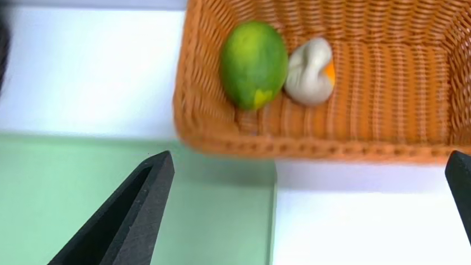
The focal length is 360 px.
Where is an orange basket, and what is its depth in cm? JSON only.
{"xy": [427, 32], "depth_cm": 37.9}
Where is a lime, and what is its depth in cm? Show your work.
Location: (255, 56)
Endpoints: (253, 21), (253, 109)
Size in the image = 109 − 21 = 88 px
Real size ≈ 8.3 cm
Depth = focal length × real size / size in the image = 360 × 8.3 / 88 = 34.0 cm
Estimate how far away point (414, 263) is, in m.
0.350
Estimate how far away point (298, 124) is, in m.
0.373
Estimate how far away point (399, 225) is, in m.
0.360
